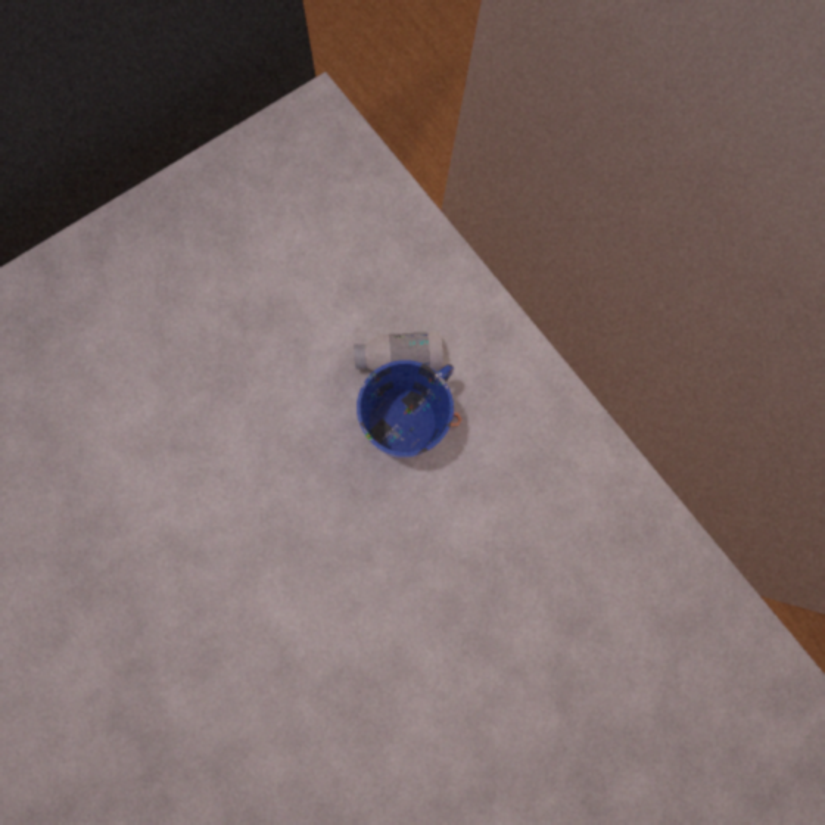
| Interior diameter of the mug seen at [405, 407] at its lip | 9.2 centimeters |
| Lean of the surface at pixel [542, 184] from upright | 0 degrees |
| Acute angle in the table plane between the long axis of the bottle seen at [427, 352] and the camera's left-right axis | 5 degrees |
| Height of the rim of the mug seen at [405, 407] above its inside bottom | 9.9 centimeters |
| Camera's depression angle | 80 degrees |
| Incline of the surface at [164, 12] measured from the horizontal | 90 degrees |
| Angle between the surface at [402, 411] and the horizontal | 0 degrees |
